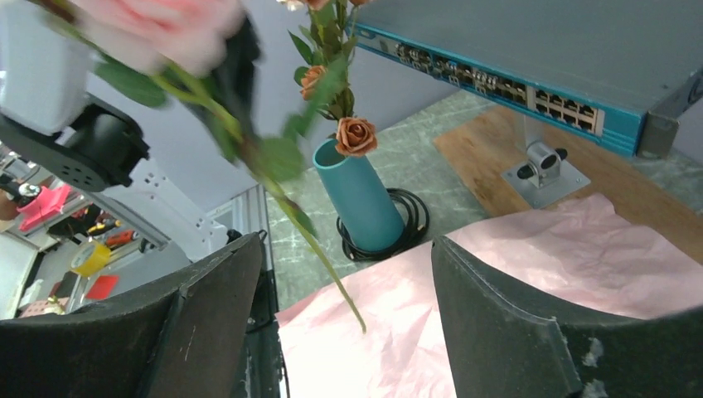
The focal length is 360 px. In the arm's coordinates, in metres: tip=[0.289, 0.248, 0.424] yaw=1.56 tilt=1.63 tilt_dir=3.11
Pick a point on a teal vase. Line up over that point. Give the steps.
Teal vase: pixel (365, 207)
Spot straight below the gripper: below the image
Offset right in the image ~ -0.096 m
Offset up in the image ~ 0.291 m
Image right, in the arm's axes = (cos(yaw), sin(yaw)) = (cos(1.56), sin(1.56)) = (0.011, 1.000)
Image up, in the arm's axes = (-sin(yaw), cos(yaw)) = (-1.000, 0.011)
Move = offset right * image right + offset up * image up = -0.096 * (0.011, 1.000) + 0.291 * (-1.000, 0.011) = (-0.292, -0.093) m
New position = tip + move = (0.289, 0.248) + (-0.292, -0.093) = (-0.003, 0.155) m
Distance to move = sqrt((-0.292)**2 + (-0.093)**2) = 0.306 m
Lined up before moving (within 0.02 m)? 0.306 >= 0.02, so no
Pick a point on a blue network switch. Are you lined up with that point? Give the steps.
Blue network switch: pixel (497, 75)
Spot straight below the gripper: below the image
Offset right in the image ~ 0.111 m
Offset up in the image ~ 0.232 m
Image right, in the arm's axes = (cos(yaw), sin(yaw)) = (cos(1.56), sin(1.56)) = (0.011, 1.000)
Image up, in the arm's axes = (-sin(yaw), cos(yaw)) = (-1.000, 0.011)
Move = offset right * image right + offset up * image up = 0.111 * (0.011, 1.000) + 0.232 * (-1.000, 0.011) = (-0.231, 0.114) m
New position = tip + move = (0.289, 0.248) + (-0.231, 0.114) = (0.058, 0.362) m
Distance to move = sqrt((-0.231)**2 + 0.114**2) = 0.258 m
Lined up (within 0.02 m)? 0.258 >= 0.02, so no
